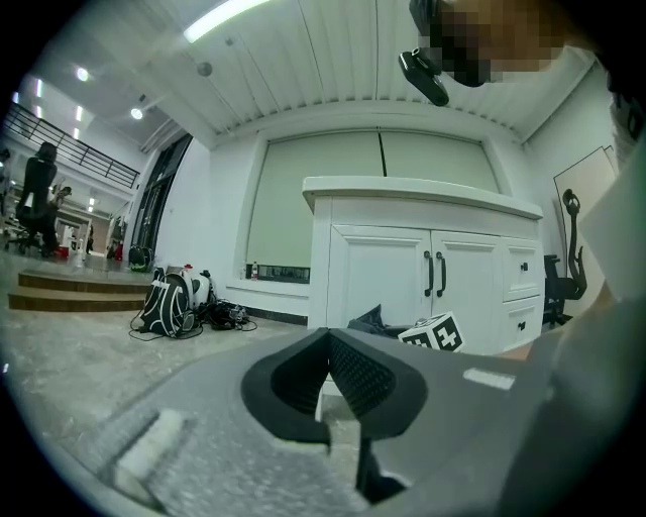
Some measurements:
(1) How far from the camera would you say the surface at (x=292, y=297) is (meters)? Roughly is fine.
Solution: 1.45 m, roughly.
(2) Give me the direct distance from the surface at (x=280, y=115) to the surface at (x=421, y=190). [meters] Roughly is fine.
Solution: Estimated: 2.53 m.
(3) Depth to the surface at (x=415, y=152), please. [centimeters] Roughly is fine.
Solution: About 156 cm.
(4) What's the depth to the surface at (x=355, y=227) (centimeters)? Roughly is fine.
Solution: About 40 cm from the camera.
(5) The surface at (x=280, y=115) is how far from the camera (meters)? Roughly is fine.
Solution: Somewhere near 1.75 m.
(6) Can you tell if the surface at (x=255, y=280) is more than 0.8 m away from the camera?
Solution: yes
